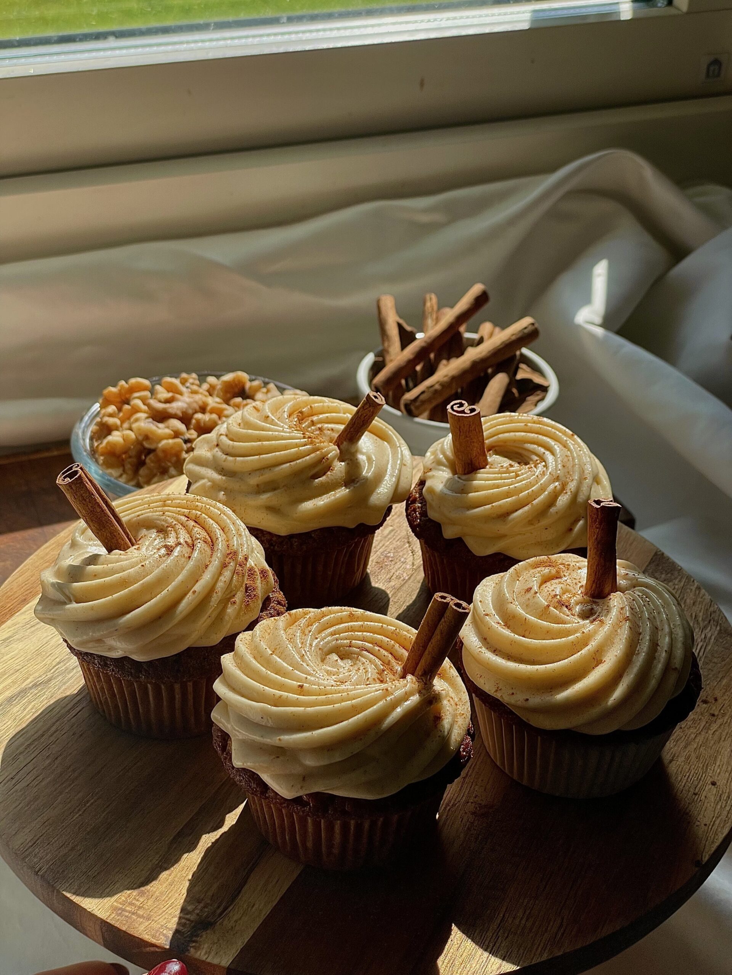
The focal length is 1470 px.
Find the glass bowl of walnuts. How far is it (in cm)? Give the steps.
Position in the image: (157, 423)
Edge pixels: (77, 460), (282, 382)
Size in pixels = √((282 − 77)² + (460 − 382)²) = 219 px
Real size ≈ 9.7 cm
Depth = focal length × real size ÷ size in pixels = 1470 × 9.7 ÷ 219 = 65.1 cm
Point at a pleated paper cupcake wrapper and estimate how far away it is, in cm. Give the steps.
Position in the image: (566, 756)
Edge pixels: (484, 743), (646, 770)
Size in pixels = √((646 − 484)² + (770 − 743)²) = 164 px
Real size ≈ 5.5 cm
Depth = focal length × real size ÷ size in pixels = 1470 × 5.5 ÷ 164 = 49.3 cm
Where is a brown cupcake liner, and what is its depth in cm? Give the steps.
Position in the image: (344, 816)
Edge pixels: (252, 814), (435, 816)
Size in pixels = √((435 − 252)² + (816 − 814)²) = 183 px
Real size ≈ 5.8 cm
Depth = focal length × real size ÷ size in pixels = 1470 × 5.8 ÷ 183 = 46.6 cm
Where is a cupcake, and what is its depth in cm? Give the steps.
Position in the image: (340, 733)
Edge pixels: (273, 620), (406, 844)
Size in pixels = √((406 − 273)² + (844 − 620)²) = 261 px
Real size ≈ 8.2 cm
Depth = focal length × real size ÷ size in pixels = 1470 × 8.2 ÷ 261 = 46.2 cm
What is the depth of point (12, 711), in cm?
51.7
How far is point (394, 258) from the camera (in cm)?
76.9
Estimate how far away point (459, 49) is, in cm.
74.9
